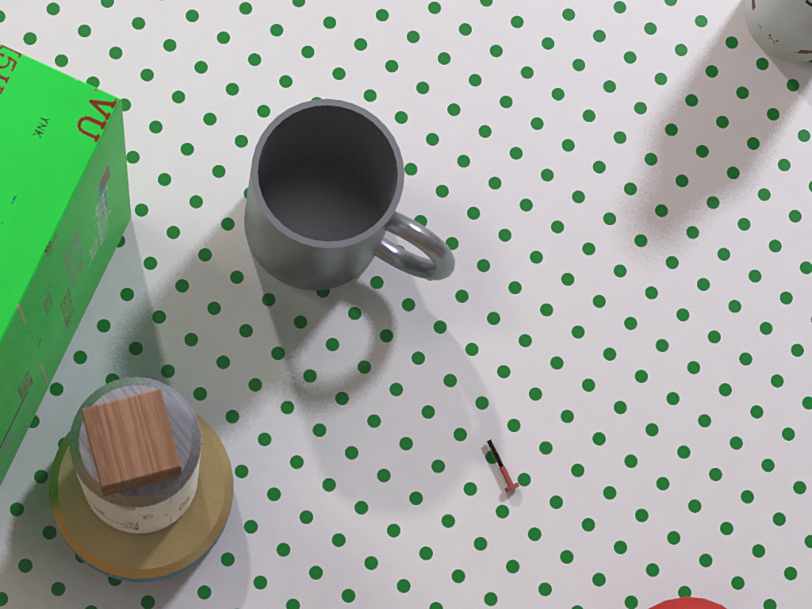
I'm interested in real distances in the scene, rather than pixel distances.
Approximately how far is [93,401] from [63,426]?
6.69 inches

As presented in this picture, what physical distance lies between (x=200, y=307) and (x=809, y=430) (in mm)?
307

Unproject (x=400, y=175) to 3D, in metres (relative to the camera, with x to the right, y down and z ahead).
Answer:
(-0.002, -0.058, 0.983)

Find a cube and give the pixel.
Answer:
(132, 442)

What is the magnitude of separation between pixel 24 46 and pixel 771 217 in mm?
383

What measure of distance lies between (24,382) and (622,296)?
12.02 inches

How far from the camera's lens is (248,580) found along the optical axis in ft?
3.412

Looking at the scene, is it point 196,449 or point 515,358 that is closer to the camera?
point 196,449

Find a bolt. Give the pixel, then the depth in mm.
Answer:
[502, 468], 1058 mm

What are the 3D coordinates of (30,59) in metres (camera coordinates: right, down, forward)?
(-0.148, -0.097, 0.862)

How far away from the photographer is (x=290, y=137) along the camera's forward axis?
102.6cm

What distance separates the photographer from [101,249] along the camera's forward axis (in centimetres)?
101.1

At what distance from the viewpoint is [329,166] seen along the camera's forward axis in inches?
42.43

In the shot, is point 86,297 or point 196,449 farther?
point 86,297

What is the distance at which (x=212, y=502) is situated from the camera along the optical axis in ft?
3.314

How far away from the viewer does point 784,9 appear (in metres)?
1.065

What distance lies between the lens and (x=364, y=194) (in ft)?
3.533

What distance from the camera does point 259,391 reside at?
1057mm

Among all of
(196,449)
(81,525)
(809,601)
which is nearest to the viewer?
(196,449)
